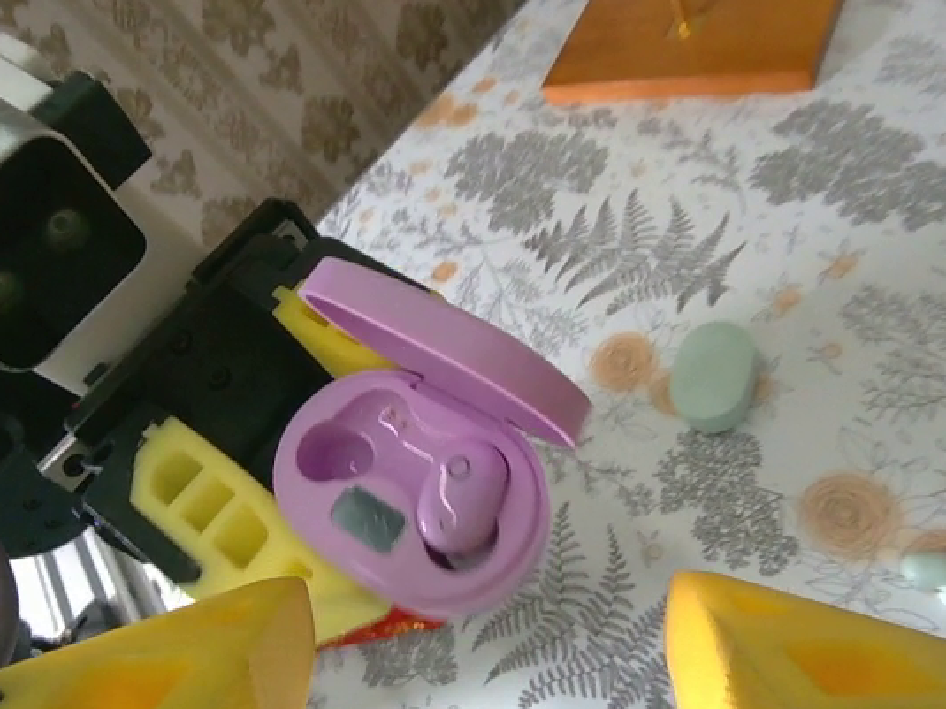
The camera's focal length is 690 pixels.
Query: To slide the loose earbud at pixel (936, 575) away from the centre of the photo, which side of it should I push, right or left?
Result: Left
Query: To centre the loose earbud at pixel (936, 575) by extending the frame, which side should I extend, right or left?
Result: Right
